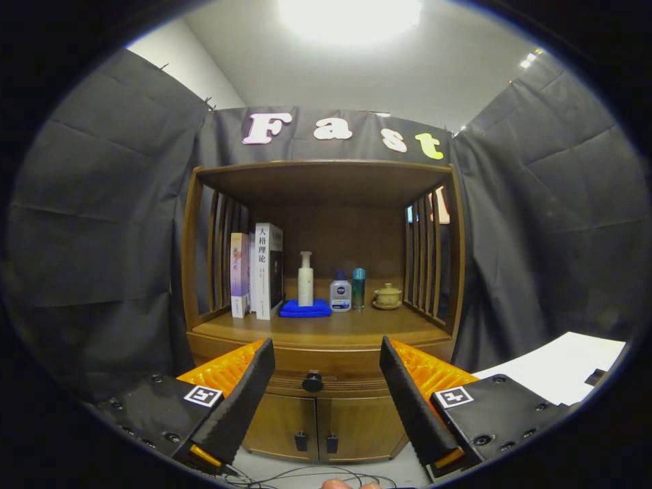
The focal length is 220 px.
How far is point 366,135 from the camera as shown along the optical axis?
1.482 m

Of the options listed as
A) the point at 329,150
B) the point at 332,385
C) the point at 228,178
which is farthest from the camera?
the point at 329,150

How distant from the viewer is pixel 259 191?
1.829 ft

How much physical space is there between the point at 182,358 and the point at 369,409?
0.910 metres

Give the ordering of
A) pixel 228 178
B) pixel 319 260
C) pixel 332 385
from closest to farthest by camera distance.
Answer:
pixel 332 385 → pixel 228 178 → pixel 319 260

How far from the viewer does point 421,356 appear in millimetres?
104

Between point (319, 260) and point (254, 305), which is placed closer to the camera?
point (254, 305)

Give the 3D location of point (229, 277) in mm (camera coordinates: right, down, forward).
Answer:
(-263, 100, 559)

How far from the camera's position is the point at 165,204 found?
0.855 m

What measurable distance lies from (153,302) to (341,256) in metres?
0.814

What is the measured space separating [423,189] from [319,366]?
1.714ft

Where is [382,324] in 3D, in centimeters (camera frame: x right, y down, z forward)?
(12.9, 21.1, 47.2)

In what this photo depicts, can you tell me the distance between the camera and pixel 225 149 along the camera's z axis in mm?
1331

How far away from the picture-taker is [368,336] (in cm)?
40.0

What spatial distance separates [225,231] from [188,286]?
0.729ft

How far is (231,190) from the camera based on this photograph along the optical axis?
53.3 centimetres

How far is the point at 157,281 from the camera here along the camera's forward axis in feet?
2.433

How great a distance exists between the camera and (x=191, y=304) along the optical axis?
0.385 m

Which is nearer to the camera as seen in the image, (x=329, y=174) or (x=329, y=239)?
(x=329, y=174)

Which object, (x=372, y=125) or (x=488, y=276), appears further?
(x=372, y=125)

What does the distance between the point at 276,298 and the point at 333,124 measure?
1.545 meters

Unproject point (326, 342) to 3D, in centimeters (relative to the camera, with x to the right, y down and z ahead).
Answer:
(-0.1, 20.9, 37.7)

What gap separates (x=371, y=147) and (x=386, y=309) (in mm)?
1337
